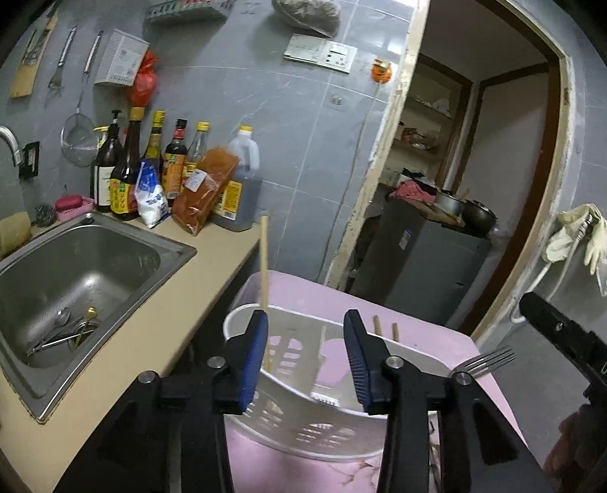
Estimate the camera's range to the bottles near (128, 165). (in centimeters) Tell me briefly. That's 40.6 cm.
Estimate the camera's range to the spot at (209, 147). (in centimeters) Tell me briefly. That's 57.6 cm.
Estimate the camera's range to the spot at (414, 327). (in centimeters) Tell me briefly. That's 39.8 cm.
Estimate the camera's range to the spot at (252, 384). (in centimeters) Tell me briefly. That's 7.8 cm.
Estimate the camera's range to the spot at (167, 246). (in centimeters) Tell me briefly. That's 41.0 cm.
Estimate the camera's range to the spot at (314, 156). (in centimeters) Tell me briefly. That's 57.0 cm.
